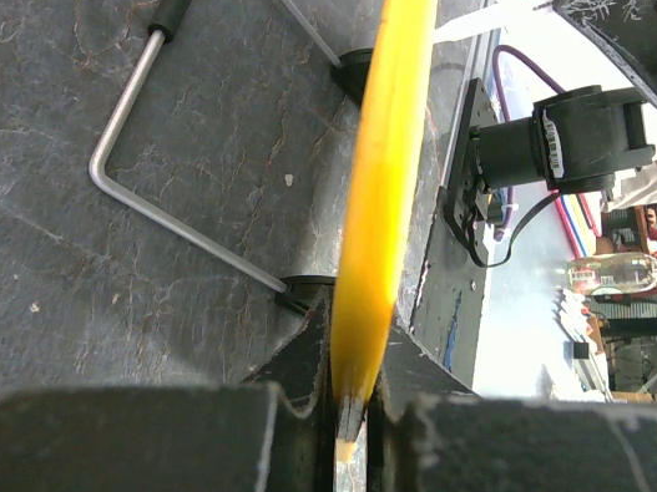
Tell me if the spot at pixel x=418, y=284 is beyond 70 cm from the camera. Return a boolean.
false

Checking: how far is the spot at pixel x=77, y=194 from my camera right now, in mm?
approx. 171 mm

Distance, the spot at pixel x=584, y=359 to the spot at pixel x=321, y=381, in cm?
approx. 83.1 cm

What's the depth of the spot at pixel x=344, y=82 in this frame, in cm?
approx. 30.7 cm

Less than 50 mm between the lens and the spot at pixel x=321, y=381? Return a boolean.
false

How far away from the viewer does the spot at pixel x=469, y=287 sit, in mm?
approx. 438 mm

